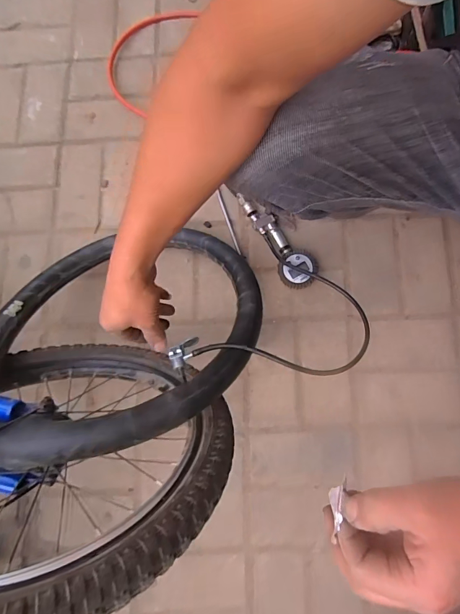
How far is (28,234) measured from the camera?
2.641ft

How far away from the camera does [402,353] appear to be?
0.638m

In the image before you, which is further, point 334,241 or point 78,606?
point 334,241

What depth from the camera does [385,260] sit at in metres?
0.661

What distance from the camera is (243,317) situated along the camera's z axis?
56.5 centimetres

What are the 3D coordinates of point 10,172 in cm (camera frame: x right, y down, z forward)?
(-45.3, -29.4, 82.7)

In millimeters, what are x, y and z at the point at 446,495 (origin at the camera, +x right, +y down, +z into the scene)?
(142, 121, 227)

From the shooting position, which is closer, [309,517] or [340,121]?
[340,121]

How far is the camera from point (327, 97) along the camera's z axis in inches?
12.43

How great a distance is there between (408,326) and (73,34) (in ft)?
3.170

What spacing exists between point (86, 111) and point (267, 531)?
91.3 centimetres

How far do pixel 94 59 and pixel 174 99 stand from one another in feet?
2.297

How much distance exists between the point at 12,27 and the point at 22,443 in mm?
929

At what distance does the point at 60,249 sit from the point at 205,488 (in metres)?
0.564

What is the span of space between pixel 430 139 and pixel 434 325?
15.98 inches

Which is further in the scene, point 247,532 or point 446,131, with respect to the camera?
point 247,532

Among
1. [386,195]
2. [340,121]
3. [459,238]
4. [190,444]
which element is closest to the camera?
[340,121]

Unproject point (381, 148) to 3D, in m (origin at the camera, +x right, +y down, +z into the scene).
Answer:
(0.158, -0.165, 0.339)

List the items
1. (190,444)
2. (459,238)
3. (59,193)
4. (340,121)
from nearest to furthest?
(340,121) → (190,444) → (459,238) → (59,193)

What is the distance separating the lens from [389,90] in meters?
0.325

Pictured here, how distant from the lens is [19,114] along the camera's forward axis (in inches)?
32.92

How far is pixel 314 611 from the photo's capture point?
0.646 meters

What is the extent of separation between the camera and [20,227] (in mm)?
811
